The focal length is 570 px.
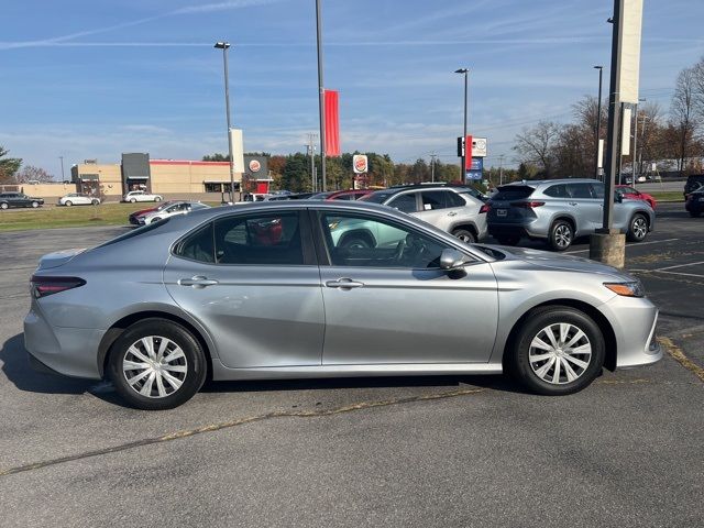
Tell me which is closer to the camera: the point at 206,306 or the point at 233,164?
the point at 206,306

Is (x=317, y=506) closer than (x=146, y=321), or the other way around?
(x=317, y=506)

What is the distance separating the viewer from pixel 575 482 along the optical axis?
3.24 metres

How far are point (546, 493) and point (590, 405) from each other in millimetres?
1392

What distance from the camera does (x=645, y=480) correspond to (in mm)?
3248

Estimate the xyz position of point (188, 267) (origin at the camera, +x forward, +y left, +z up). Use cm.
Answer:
(433, 124, -3)

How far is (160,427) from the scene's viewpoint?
13.5 feet

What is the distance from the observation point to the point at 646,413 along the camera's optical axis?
164 inches

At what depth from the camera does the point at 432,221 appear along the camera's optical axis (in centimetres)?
1219

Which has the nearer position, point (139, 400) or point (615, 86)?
point (139, 400)

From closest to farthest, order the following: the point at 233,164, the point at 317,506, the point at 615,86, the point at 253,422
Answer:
the point at 317,506, the point at 253,422, the point at 615,86, the point at 233,164

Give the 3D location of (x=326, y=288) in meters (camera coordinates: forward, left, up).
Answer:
(4.25, 0.19, -0.18)

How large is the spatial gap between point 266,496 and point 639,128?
79.9 meters

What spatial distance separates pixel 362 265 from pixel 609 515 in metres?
2.30

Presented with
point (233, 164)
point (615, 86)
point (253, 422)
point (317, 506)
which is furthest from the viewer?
point (233, 164)

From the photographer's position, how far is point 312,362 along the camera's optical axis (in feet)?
14.3

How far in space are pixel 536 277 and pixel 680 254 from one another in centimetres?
960

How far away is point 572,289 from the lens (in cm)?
438

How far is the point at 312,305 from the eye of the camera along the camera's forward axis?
13.9 ft

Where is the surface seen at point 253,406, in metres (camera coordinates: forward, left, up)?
(4.43, 0.76, -1.11)

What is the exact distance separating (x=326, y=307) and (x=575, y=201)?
1090 centimetres

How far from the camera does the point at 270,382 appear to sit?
496cm

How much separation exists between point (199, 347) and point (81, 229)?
2757cm
